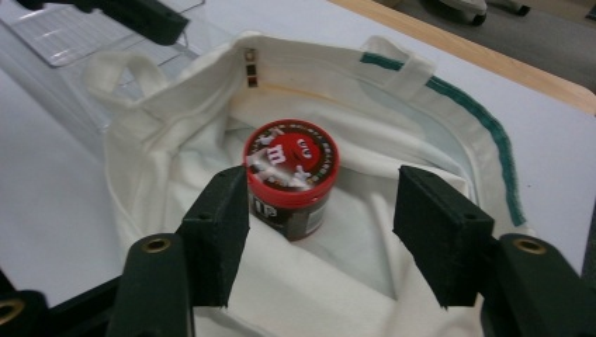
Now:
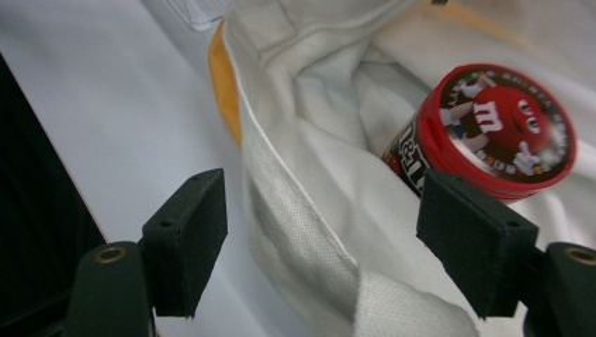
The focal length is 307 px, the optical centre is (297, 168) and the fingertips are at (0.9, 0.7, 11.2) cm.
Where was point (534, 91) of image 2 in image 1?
[312, 131]
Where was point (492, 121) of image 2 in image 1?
[279, 156]
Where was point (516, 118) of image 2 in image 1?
[295, 151]
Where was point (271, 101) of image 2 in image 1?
[151, 176]
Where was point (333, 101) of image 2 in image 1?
[209, 164]
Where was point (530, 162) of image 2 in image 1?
[304, 177]
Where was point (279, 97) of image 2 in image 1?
[156, 171]
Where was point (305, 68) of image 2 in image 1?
[181, 145]
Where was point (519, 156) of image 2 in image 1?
[296, 175]
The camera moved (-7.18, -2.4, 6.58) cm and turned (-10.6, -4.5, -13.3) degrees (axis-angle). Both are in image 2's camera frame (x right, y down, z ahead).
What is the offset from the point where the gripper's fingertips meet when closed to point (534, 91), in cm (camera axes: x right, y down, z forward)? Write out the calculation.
In image 1: (312, 131)
Lens distortion: small
Corrected for the turn = (312, 131) rotated by (10.6, 4.5, 13.3) degrees = (353, 79)
Shift in x = 353 - 534 = -181 px
Pixels from centre = 353 - 297 = 56 px
Depth = (focal length * move right - pixels from centre * move ahead) / shift = (307 * (-7.18) - 56 * 6.58) / (-181) = (-2204.26 - 368.48) / (-181) = -2572.74 / (-181) = 14.2 cm
Right of the camera = (x - centre x) * depth / focal length = (534 - 297) * 14.2 / 307 = 11.0 cm
Down from the camera = (y - centre y) * depth / focal length = (91 - 168) * 14.2 / 307 = -3.6 cm
Offset = (right, down, depth) - fingertips = (11.0, -3.6, 14.2) - (0.9, 0.7, 11.2) = (10.1, -4.3, 3.0) cm
Is that point where the fingertips would close? no
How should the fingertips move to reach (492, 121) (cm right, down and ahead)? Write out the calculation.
In image 1: (279, 156)
Lens distortion: small
Corrected for the turn = (279, 156) rotated by (10.6, 4.5, 13.3) degrees = (313, 97)
Shift in x = 313 - 492 = -179 px
Pixels from centre = 313 - 297 = 16 px
Depth = (focal length * move right - pixels from centre * move ahead) / shift = (307 * (-7.18) - 16 * 6.58) / (-179) = (-2204.26 - 105.28) / (-179) = -2309.54 / (-179) = 12.9 cm
Right of the camera = (x - centre x) * depth / focal length = (492 - 297) * 12.9 / 307 = 8.2 cm
Down from the camera = (y - centre y) * depth / focal length = (121 - 168) * 12.9 / 307 = -2.0 cm
Offset = (right, down, depth) - fingertips = (8.2, -2.0, 12.9) - (0.9, 0.7, 11.2) = (7.3, -2.7, 1.7) cm
Is that point where the fingertips would close? no
